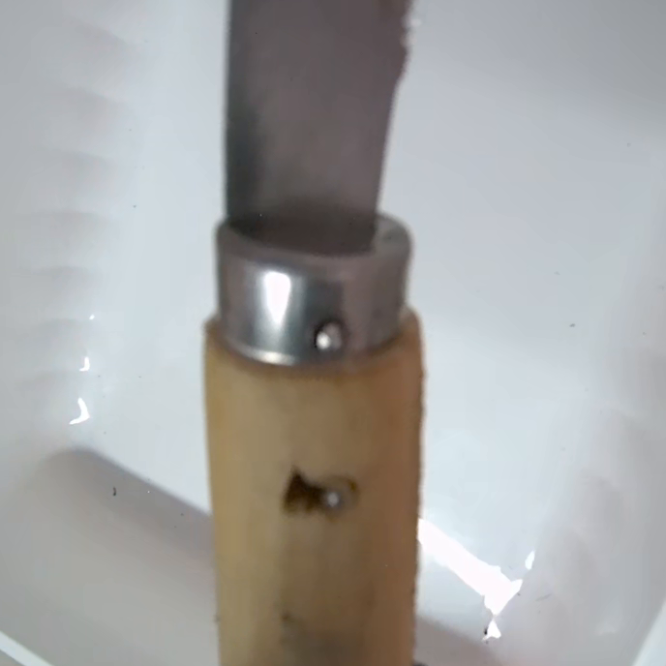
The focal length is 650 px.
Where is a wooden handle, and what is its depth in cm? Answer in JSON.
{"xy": [312, 435], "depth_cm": 5.7}
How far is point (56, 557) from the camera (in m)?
0.269
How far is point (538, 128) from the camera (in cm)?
22.0
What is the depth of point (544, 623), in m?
0.230
